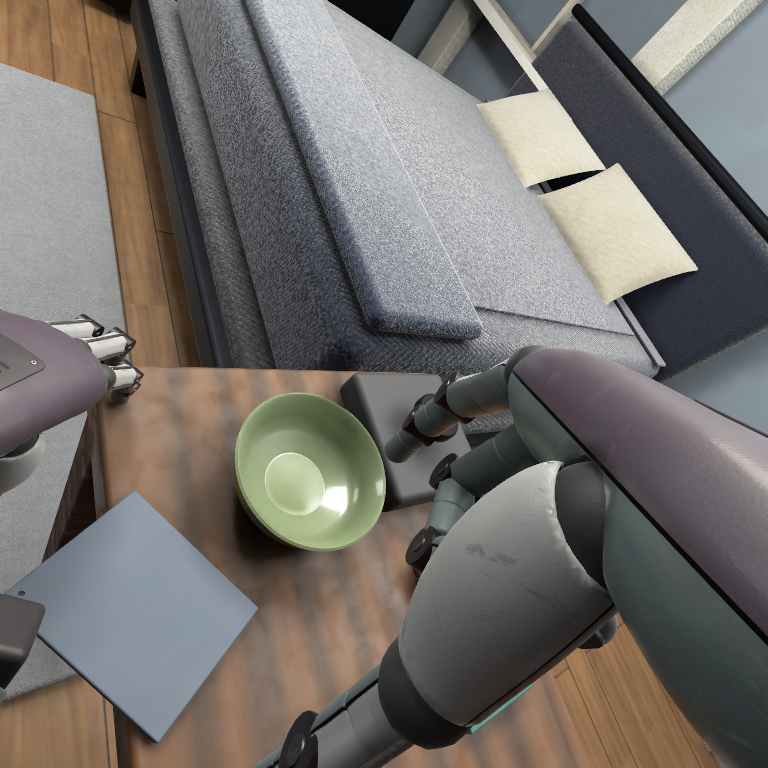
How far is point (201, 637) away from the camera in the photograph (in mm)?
318

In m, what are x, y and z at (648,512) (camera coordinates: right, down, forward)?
(0.038, 0.018, 0.065)

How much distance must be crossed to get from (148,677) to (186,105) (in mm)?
1606

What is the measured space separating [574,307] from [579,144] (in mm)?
947

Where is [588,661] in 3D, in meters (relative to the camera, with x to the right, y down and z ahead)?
(0.779, 1.056, 1.741)

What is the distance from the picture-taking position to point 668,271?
1.80m

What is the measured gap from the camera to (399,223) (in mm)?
1053

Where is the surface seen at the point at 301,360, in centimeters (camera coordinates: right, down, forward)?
(-17.3, -4.9, 95.8)

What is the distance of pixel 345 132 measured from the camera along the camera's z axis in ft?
3.71

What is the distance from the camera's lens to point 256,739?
314 millimetres

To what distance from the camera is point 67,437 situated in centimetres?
108.3

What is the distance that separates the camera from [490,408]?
0.15 metres

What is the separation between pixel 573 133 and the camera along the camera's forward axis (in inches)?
81.61

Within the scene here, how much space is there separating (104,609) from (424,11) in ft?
12.64

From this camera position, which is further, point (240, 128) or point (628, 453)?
point (240, 128)

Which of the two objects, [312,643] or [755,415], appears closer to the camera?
[312,643]

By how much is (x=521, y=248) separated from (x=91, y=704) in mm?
1665

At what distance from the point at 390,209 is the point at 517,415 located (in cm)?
103.8

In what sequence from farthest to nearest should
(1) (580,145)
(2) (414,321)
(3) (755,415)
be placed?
(1) (580,145) → (3) (755,415) → (2) (414,321)

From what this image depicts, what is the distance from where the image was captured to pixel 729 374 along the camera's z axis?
74.38 inches

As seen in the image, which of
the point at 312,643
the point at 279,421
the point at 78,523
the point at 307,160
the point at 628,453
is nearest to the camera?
the point at 628,453

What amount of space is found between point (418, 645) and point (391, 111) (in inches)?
68.07

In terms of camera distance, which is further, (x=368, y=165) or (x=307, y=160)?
(x=368, y=165)
